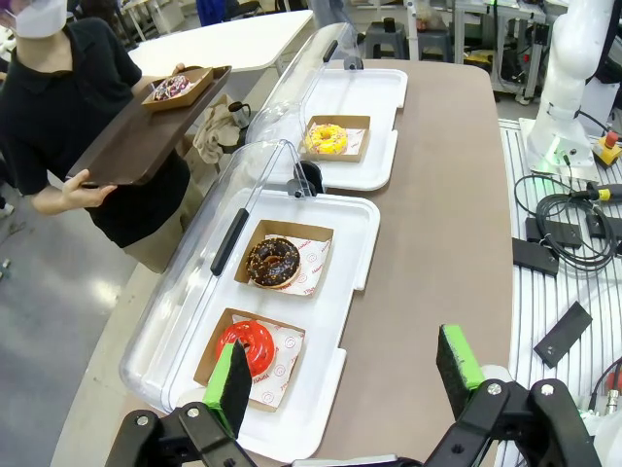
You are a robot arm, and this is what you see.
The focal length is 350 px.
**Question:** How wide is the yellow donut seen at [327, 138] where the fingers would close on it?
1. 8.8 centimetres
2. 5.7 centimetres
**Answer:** 1. 8.8 centimetres

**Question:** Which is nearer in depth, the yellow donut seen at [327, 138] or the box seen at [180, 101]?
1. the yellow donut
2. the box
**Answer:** 2. the box

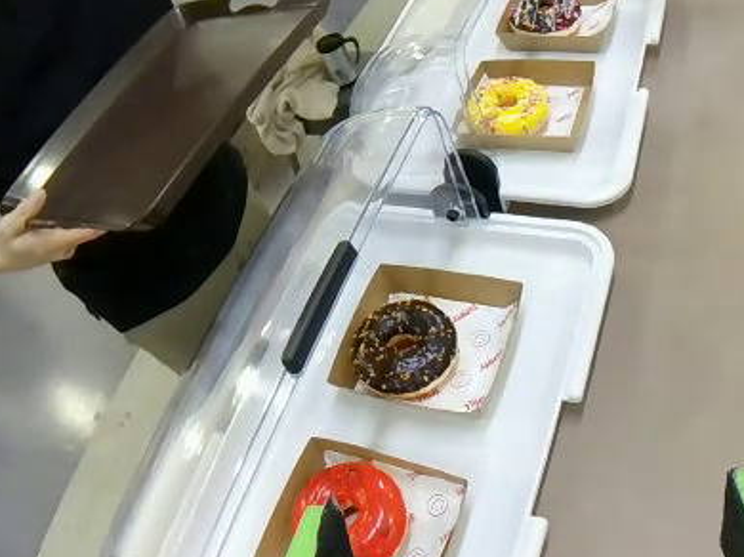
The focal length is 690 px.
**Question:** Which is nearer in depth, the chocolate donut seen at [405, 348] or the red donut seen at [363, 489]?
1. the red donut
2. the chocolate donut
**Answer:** 1. the red donut

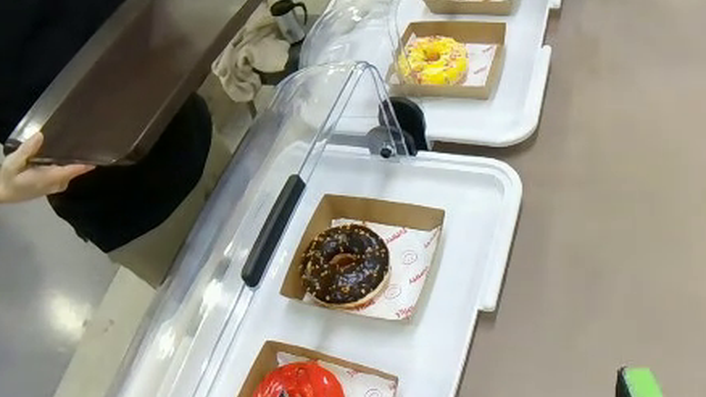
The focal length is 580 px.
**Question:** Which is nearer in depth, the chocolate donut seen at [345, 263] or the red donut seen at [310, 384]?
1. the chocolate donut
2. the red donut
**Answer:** 2. the red donut

